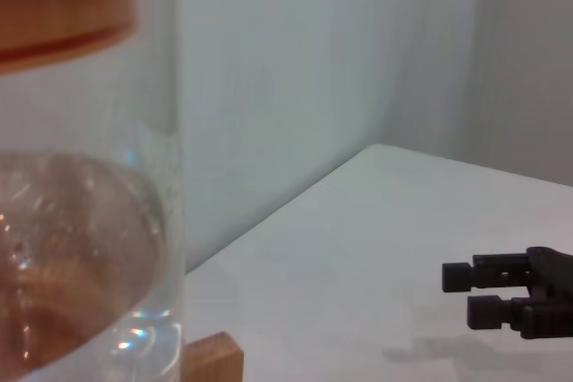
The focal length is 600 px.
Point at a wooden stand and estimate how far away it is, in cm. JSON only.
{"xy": [213, 359], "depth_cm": 25.7}
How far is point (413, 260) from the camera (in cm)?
60.1
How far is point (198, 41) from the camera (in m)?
0.518
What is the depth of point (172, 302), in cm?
52.5
